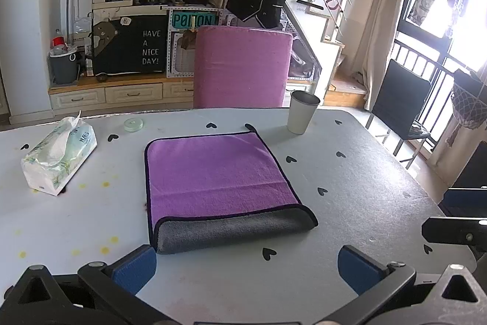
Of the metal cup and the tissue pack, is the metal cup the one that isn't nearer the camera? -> Yes.
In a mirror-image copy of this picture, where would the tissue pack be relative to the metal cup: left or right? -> Right.
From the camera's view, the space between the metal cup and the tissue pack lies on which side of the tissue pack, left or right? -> Right.
